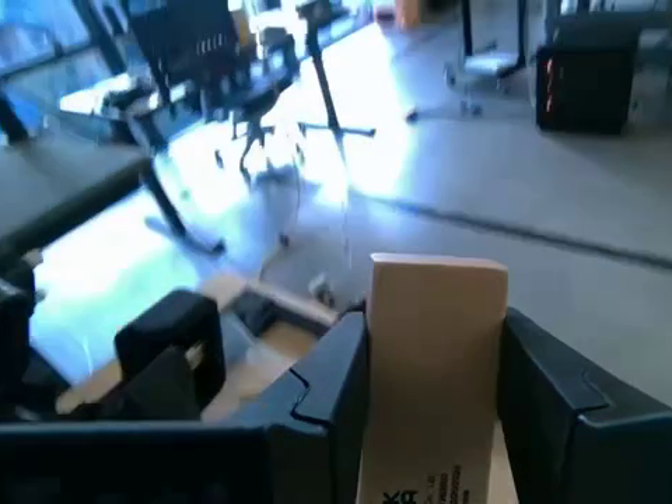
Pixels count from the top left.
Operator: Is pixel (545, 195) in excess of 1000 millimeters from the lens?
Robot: yep
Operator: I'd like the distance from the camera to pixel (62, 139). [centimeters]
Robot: 113.0 centimeters.
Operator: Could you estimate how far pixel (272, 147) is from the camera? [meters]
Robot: Pixel (272, 147) sits about 3.417 meters away.
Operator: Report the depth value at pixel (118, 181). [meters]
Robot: The depth is 0.875 meters.
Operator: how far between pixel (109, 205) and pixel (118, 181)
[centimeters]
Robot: Straight line: 4.6 centimeters.
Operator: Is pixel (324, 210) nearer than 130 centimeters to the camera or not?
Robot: nope
